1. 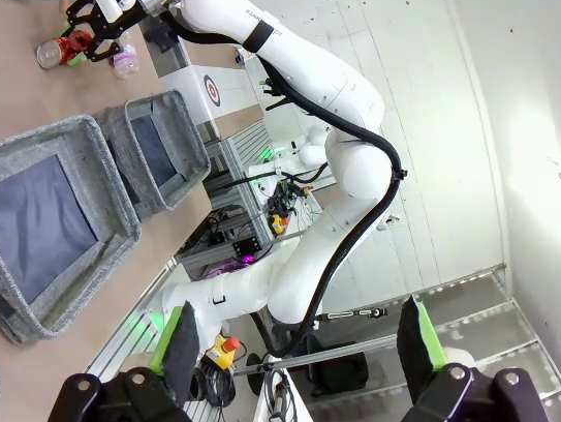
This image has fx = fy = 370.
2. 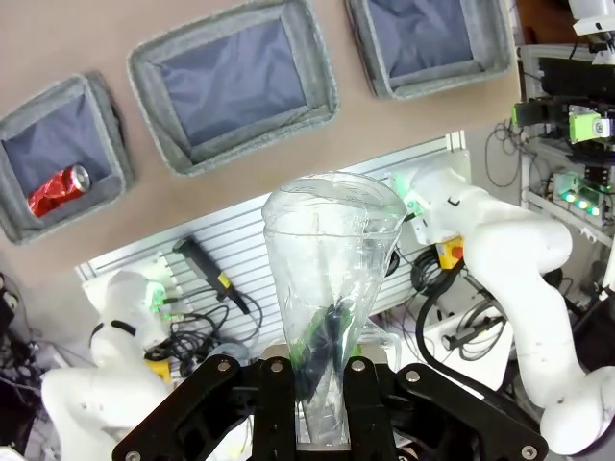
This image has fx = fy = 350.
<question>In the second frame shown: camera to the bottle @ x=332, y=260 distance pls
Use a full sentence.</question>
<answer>Measured from the camera, the bottle @ x=332, y=260 is 0.12 meters away.</answer>
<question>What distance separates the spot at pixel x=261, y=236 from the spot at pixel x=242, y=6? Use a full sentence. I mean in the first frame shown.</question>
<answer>Taking depth into account, the spot at pixel x=261, y=236 and the spot at pixel x=242, y=6 are 1.60 meters apart.</answer>
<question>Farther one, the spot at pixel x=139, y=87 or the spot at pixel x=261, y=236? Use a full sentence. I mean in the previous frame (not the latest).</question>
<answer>Ranking the spot at pixel x=139, y=87 and the spot at pixel x=261, y=236 by depth, the farther comes out as the spot at pixel x=261, y=236.</answer>
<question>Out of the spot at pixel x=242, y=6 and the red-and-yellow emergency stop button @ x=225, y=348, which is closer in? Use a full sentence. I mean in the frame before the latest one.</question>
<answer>When the spot at pixel x=242, y=6 and the red-and-yellow emergency stop button @ x=225, y=348 are compared by distance to the camera, the closer is the spot at pixel x=242, y=6.</answer>
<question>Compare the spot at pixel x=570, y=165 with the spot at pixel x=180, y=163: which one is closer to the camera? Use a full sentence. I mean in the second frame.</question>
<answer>Looking at the spot at pixel x=570, y=165 and the spot at pixel x=180, y=163, what sits nearer the lens is the spot at pixel x=180, y=163.</answer>
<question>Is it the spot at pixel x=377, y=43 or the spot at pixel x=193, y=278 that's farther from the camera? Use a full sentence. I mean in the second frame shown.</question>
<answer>Checking the spot at pixel x=377, y=43 against the spot at pixel x=193, y=278, the farther from the camera turns out to be the spot at pixel x=193, y=278.</answer>
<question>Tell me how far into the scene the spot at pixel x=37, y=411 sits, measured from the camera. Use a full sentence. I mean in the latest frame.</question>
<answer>The spot at pixel x=37, y=411 is at a depth of 1.72 meters.</answer>
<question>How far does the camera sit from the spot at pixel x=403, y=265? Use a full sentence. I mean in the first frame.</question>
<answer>In camera coordinates, the spot at pixel x=403, y=265 has a depth of 3.87 meters.</answer>
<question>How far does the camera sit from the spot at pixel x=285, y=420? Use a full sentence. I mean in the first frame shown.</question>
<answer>The z-distance from the camera to the spot at pixel x=285, y=420 is 1.13 meters.</answer>
